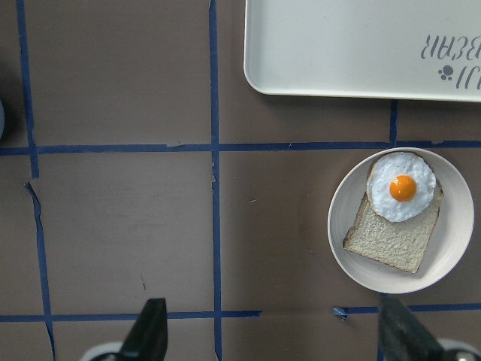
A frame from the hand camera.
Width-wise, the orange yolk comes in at 3.3 centimeters.
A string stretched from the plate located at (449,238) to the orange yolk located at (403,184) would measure 11.5 centimeters.
